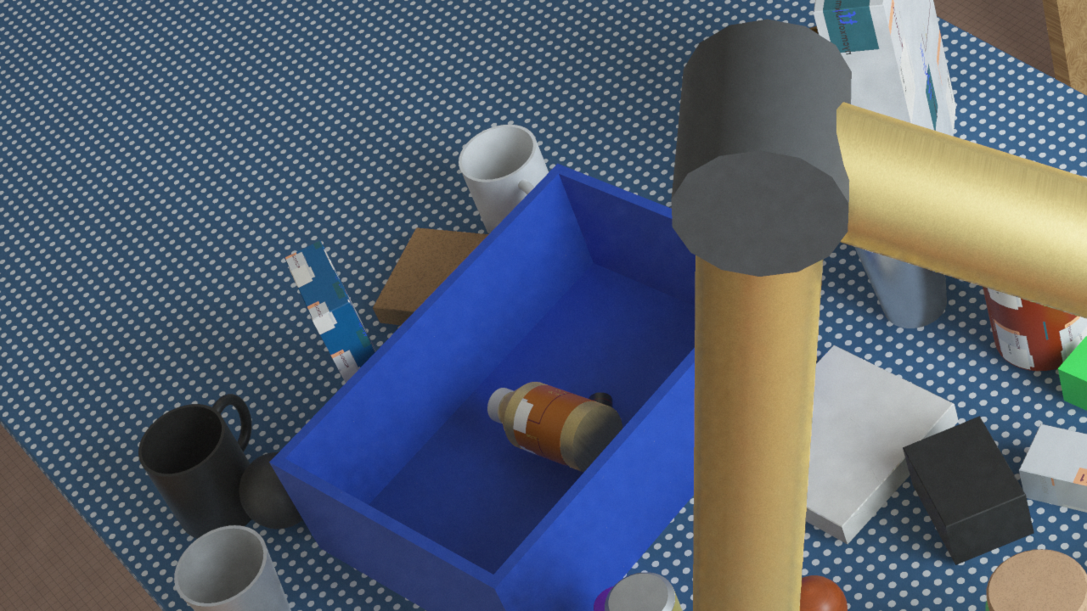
1. How far is the mug near 210,481 from where the picture was taken?
1.96 meters
2. Compute the norm of the vector from the box near 968,490 to the surface at 841,257.
0.34 meters
3. Range to the box near 968,490?
1.75 meters
4. Find the depth of the surface at 152,608.
3.21 meters
5. What depth does the camera see the surface at 636,401 at?
1.97 meters
6. is the bottle near 554,423 further away than 5 meters from cam
(yes/no)
no
